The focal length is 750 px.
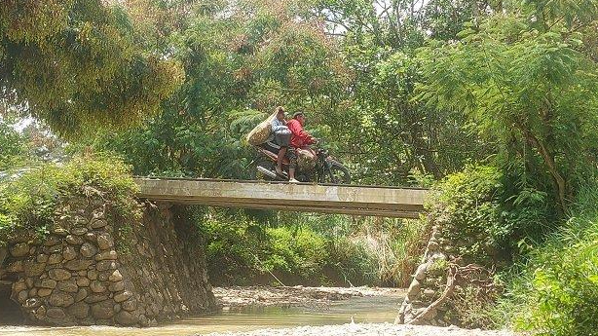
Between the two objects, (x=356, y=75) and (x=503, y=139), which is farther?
(x=356, y=75)

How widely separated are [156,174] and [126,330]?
6707mm

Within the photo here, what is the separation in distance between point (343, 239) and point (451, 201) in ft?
46.2

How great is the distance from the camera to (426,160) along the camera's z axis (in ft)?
71.6

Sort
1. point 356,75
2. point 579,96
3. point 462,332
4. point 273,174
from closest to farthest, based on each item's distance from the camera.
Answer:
point 462,332, point 579,96, point 273,174, point 356,75

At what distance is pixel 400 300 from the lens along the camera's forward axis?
63.5 feet

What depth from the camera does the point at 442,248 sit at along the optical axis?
11.0 m

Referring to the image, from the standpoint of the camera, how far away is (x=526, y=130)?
10492 millimetres

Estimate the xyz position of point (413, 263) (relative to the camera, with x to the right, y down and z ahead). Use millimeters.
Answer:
(2890, 2410, 18816)

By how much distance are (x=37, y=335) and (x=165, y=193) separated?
367 cm

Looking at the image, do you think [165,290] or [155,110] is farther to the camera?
[165,290]

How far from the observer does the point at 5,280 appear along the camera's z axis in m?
12.9

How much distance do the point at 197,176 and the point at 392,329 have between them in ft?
36.7

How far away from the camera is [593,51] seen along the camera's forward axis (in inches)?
659

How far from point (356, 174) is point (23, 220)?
454 inches

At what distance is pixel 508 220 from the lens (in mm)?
10562

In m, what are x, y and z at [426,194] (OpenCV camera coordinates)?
(2.03, 0.42, 11.89)

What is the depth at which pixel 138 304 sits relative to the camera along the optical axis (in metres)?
13.1

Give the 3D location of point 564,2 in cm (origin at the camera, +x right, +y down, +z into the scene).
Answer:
(379, -236, 1061)

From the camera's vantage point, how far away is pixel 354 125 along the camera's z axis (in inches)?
867

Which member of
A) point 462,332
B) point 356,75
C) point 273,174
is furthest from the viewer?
point 356,75

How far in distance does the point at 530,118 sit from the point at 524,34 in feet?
3.81
